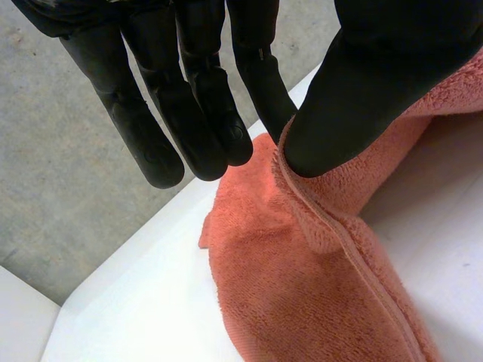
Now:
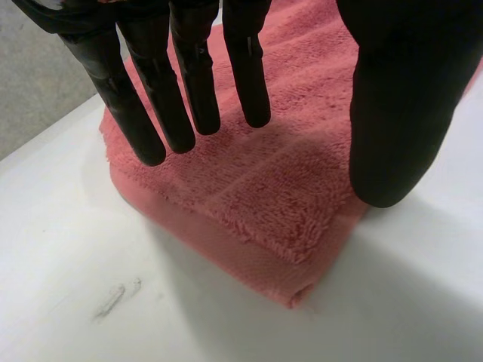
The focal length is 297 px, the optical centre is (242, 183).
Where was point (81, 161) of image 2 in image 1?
[186, 283]
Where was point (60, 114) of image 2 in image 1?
[151, 213]
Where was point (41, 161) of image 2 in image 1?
[145, 272]
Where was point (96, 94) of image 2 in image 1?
[181, 192]
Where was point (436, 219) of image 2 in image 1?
out of view
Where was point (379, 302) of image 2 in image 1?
out of view
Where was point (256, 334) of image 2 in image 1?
out of view
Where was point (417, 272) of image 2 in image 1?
out of view
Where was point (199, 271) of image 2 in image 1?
out of view
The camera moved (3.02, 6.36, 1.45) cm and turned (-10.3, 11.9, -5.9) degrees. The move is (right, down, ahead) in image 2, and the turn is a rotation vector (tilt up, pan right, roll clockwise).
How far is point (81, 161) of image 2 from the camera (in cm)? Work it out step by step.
Same point in image 1: (186, 283)
Lens distortion: small
Without the rotation = (186, 283) rotated by (10.3, -11.9, 5.9) degrees = (115, 221)
Disparity in y = 221 - 161 = 60 px
Pixels from centre = 221 - 183 = 38 px
Depth = (focal length * move down - pixels from centre * move ahead) / disparity = (297 * 6.36 - 38 * 1.45) / 60 = (1888.92 - 55.1) / 60 = 1833.82 / 60 = 30.6 cm
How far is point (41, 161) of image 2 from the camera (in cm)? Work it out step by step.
Same point in image 1: (145, 272)
Lens distortion: small
Without the rotation = (145, 272) rotated by (10.3, -11.9, 5.9) degrees = (69, 208)
Disparity in y = 208 - 161 = 47 px
Pixels from centre = 208 - 183 = 25 px
Depth = (focal length * move down - pixels from centre * move ahead) / disparity = (297 * 6.36 - 25 * 1.45) / 47 = (1888.92 - 36.25) / 47 = 1852.67 / 47 = 39.4 cm
